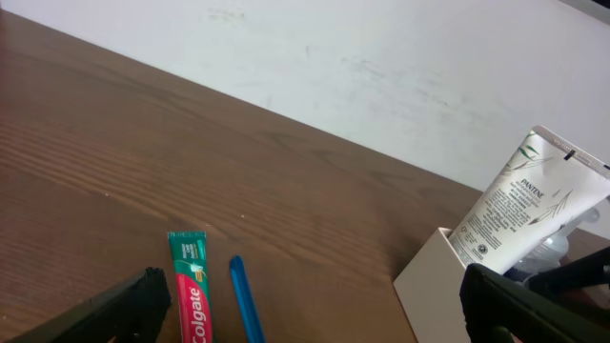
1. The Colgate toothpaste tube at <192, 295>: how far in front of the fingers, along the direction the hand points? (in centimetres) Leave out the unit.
10.1
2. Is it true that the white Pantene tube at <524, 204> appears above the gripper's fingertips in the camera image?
yes
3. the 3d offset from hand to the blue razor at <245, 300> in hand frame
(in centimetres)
5.3 left, 14.2 down and 11.8 forward
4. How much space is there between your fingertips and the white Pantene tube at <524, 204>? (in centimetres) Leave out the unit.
24.4
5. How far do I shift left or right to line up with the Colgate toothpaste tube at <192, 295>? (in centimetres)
8.9 left
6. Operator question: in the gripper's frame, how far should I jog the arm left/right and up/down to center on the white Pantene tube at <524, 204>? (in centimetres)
18.3 right and 6.5 down
